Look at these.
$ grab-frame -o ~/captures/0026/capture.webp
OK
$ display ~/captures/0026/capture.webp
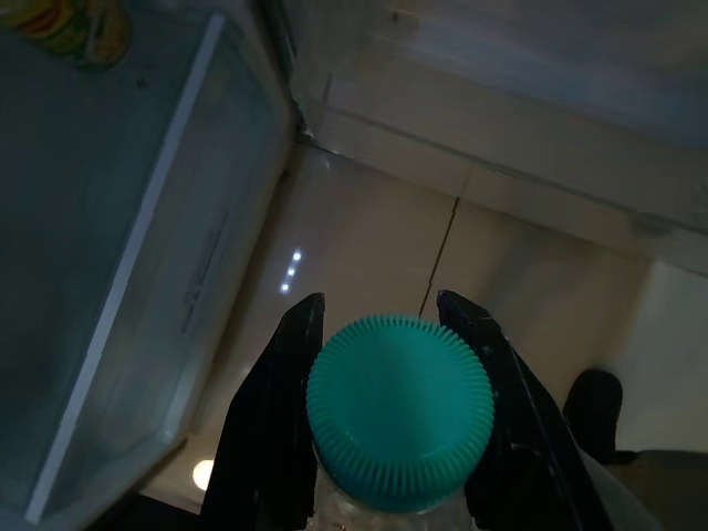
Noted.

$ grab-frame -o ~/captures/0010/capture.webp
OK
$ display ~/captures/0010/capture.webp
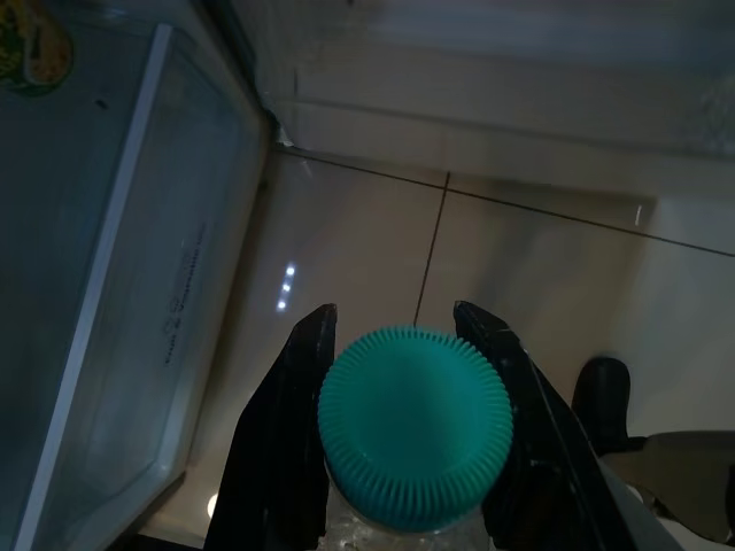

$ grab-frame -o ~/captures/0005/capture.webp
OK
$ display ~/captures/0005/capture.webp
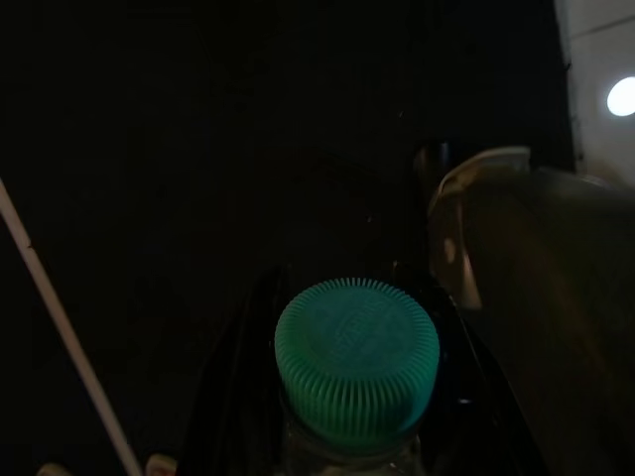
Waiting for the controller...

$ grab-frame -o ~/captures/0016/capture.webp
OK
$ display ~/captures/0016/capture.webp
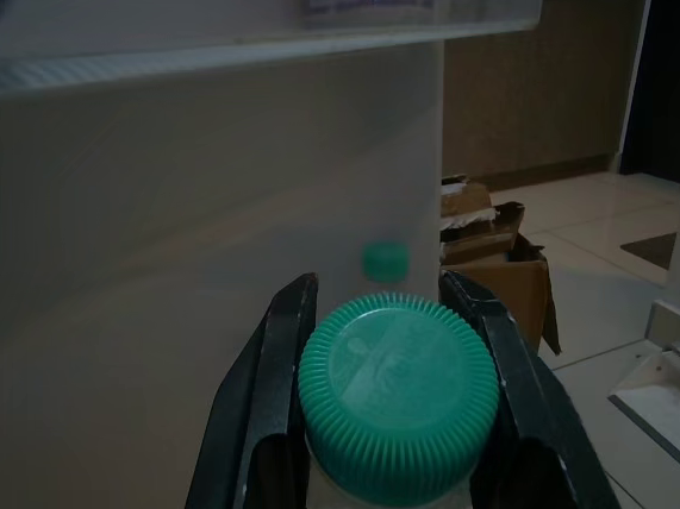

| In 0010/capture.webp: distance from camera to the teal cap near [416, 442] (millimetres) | 66 |
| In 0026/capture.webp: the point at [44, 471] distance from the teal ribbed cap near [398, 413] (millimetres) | 357 |
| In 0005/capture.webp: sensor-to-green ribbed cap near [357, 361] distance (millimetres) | 66 |
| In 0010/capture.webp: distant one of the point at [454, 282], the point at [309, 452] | point at [454, 282] |
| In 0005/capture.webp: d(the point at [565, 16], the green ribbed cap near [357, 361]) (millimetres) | 686 |
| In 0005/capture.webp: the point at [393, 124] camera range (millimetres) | 593 |
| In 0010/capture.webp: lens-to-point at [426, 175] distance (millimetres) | 647 |
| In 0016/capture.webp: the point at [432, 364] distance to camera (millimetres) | 70 |
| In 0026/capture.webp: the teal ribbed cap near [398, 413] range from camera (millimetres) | 66 |
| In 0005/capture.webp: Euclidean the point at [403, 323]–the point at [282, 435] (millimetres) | 30 |
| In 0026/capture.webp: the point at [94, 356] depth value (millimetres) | 315 |
